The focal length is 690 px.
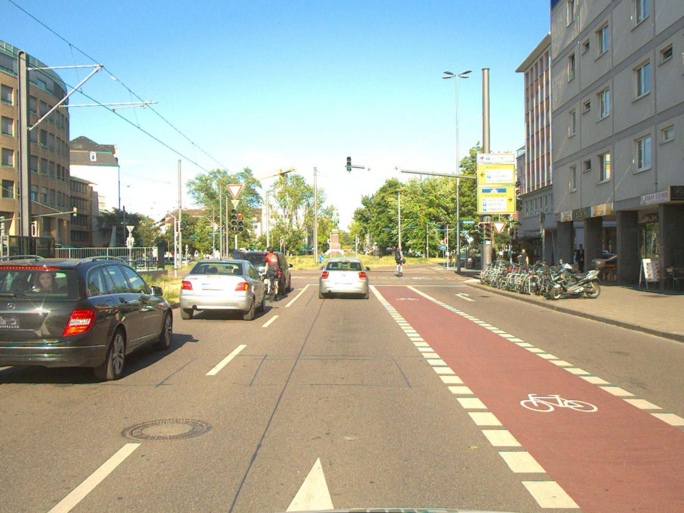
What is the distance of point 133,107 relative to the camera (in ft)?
70.0

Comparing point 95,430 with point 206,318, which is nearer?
point 95,430

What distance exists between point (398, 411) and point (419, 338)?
6026 mm

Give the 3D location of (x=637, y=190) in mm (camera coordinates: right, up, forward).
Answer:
(12015, 2567, 27619)

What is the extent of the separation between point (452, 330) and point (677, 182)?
46.5ft

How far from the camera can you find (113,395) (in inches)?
302

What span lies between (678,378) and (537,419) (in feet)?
11.5

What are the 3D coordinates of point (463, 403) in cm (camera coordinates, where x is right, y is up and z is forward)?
(128, -148, 724)

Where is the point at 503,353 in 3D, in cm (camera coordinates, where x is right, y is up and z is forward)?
(260, -149, 1102)

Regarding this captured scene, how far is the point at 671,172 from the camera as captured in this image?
24.6 metres

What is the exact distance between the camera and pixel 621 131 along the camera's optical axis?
2932 centimetres

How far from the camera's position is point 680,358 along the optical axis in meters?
10.6

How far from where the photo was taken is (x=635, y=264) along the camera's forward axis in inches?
1176

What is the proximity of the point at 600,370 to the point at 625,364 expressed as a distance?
33.3 inches

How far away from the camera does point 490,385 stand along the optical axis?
8.35m

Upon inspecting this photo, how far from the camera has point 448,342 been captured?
12.4 m

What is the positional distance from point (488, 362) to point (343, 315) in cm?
807

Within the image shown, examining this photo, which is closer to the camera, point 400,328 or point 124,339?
point 124,339

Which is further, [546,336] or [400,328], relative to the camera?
[400,328]

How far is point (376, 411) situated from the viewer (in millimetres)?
6817

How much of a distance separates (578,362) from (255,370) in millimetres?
4742

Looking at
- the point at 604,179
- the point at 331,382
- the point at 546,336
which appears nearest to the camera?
the point at 331,382

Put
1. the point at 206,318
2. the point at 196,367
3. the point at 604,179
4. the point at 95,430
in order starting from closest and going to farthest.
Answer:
the point at 95,430
the point at 196,367
the point at 206,318
the point at 604,179
